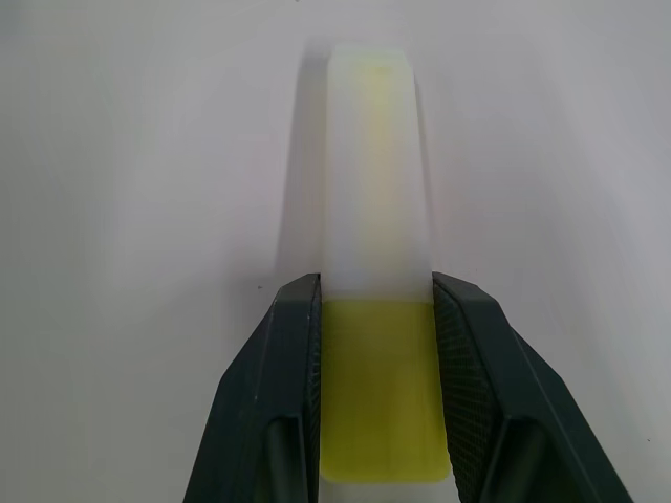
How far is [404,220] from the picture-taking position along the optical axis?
96 mm

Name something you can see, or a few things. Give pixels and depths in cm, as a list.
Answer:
- highlighter [369,210]: 9.7 cm

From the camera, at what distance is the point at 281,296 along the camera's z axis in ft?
0.260

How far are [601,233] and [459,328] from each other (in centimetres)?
7.8

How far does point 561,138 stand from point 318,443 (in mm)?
122

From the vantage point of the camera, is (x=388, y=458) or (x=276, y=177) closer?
(x=388, y=458)

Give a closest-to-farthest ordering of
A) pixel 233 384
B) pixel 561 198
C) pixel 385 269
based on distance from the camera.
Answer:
pixel 233 384
pixel 385 269
pixel 561 198

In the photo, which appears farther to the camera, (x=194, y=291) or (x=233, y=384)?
(x=194, y=291)

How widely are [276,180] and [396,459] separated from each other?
0.077 meters

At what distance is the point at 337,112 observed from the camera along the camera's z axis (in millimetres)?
108

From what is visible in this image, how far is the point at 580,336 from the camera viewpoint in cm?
10.7

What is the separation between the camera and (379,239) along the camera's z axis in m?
0.093

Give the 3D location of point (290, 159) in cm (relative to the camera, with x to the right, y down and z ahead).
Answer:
(-1.1, -2.7, 12.0)

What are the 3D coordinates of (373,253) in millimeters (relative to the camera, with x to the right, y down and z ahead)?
(10, 0, 92)

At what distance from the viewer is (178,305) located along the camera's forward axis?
10.1 centimetres

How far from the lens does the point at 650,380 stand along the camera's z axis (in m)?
0.105

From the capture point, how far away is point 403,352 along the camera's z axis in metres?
0.083

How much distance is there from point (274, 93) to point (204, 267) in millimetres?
59
